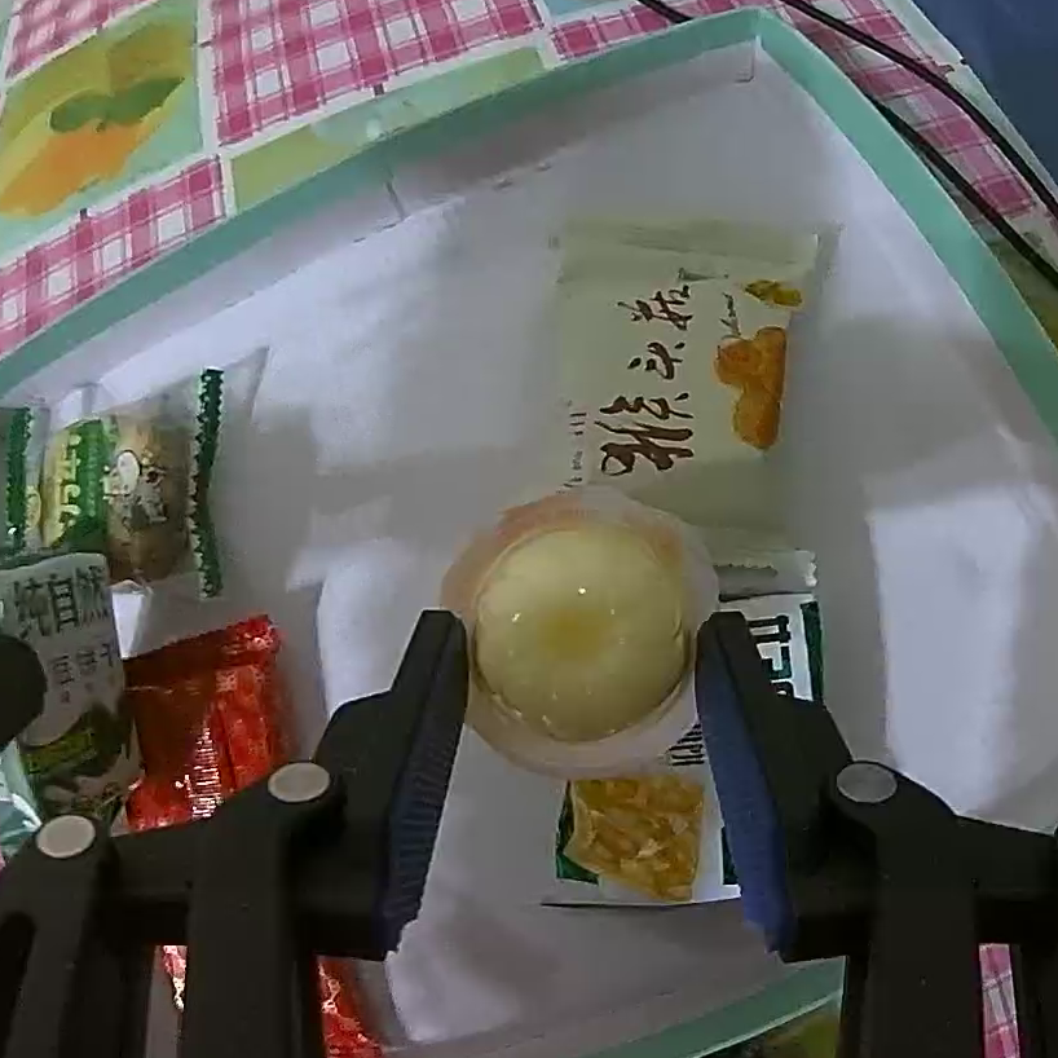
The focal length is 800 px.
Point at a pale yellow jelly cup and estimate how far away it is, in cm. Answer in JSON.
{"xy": [582, 507], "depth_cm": 12.9}
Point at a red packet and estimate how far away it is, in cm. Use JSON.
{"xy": [202, 700], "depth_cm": 17.3}
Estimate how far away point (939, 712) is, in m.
0.16
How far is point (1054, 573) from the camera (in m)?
0.17
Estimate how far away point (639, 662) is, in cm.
10.9
